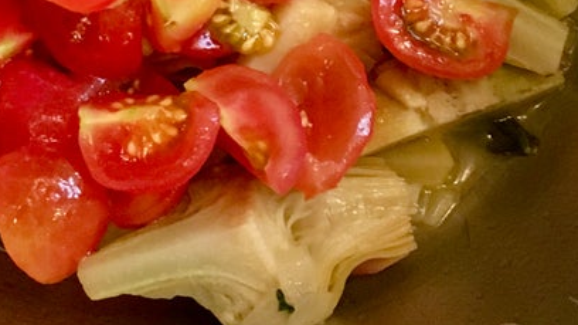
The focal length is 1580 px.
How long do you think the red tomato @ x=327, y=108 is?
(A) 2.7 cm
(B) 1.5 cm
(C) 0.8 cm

(A)

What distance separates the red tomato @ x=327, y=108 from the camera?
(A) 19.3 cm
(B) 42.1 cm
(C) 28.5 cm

(C)

